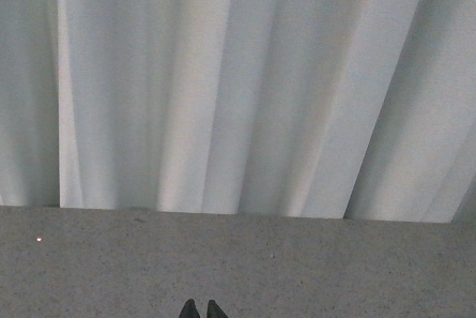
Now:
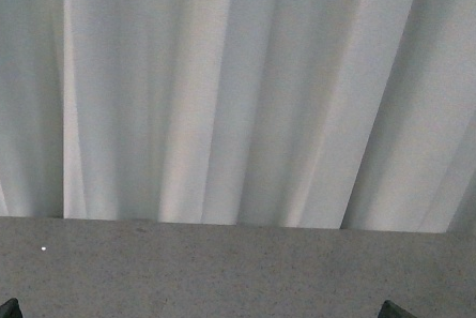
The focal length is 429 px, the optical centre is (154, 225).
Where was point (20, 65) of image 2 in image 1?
[13, 49]
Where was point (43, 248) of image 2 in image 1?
[38, 239]
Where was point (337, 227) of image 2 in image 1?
[340, 217]
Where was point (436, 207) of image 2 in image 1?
[442, 196]
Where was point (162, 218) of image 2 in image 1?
[160, 208]
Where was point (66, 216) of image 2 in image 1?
[63, 205]
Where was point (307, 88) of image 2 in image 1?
[312, 73]
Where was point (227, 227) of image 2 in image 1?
[227, 217]
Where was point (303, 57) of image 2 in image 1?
[308, 40]
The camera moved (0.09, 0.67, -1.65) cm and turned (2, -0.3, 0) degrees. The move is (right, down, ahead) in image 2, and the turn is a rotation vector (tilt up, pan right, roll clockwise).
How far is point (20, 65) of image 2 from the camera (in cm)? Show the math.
In image 1: (13, 49)
Lens distortion: small
With the camera's turn undone = (13, 49) rotated by (-2, 0.3, 0) degrees = (17, 67)
Disparity in x = 17 - 20 = -3 px, too small to triangulate
Depth by eye ≈ 56.2 cm
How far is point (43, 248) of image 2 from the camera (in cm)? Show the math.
In image 1: (38, 239)
Lens distortion: small
With the camera's turn undone = (38, 239) rotated by (-2, 0.3, 0) degrees = (40, 254)
Disparity in y = 254 - 248 = 6 px, too small to triangulate
Depth by eye ≈ 59.6 cm
